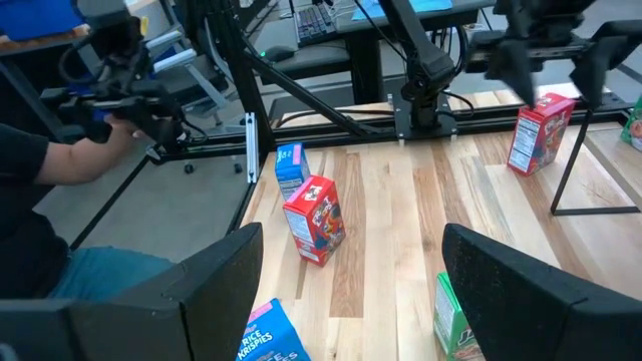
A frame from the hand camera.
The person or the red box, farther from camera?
person
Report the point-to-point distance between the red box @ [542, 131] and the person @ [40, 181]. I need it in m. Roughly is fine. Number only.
0.89
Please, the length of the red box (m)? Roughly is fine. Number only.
0.14
